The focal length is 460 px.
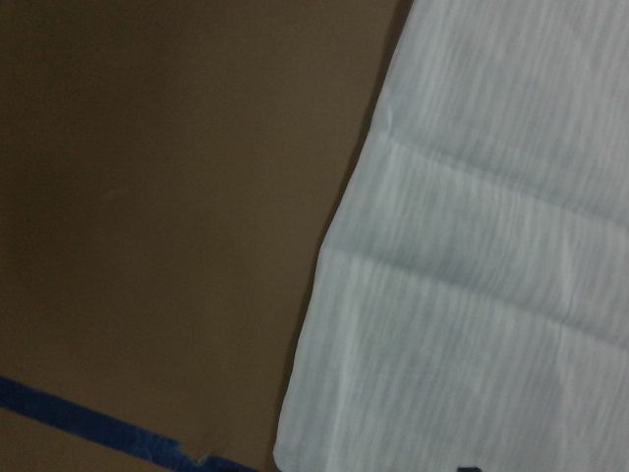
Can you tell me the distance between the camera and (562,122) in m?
0.177

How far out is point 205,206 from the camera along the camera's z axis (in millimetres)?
164

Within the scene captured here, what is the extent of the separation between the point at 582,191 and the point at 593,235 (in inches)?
0.69

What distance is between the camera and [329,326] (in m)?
0.166

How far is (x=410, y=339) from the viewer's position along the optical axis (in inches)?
6.64

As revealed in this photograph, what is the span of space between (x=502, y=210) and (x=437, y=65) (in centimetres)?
6.0

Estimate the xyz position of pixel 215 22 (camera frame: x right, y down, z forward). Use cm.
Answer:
(-3.6, -7.9, 16.6)

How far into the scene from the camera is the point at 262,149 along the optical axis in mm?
167

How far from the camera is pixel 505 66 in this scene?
175 mm

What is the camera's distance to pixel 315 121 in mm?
169

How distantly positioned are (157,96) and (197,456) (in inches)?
5.08

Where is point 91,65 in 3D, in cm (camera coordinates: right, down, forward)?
(-7.9, -6.2, 16.2)

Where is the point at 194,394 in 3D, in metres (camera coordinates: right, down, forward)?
(-0.043, 0.055, 0.162)

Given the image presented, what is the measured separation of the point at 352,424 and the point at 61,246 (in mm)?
121

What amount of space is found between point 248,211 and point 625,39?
0.536 feet

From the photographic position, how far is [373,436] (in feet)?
0.545

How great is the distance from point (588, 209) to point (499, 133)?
0.151ft

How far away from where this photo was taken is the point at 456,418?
0.554ft
